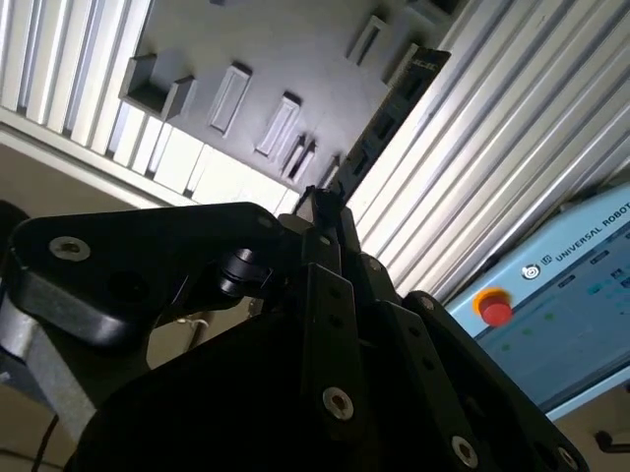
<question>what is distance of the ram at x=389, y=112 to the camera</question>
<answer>Approximately 149 mm</answer>
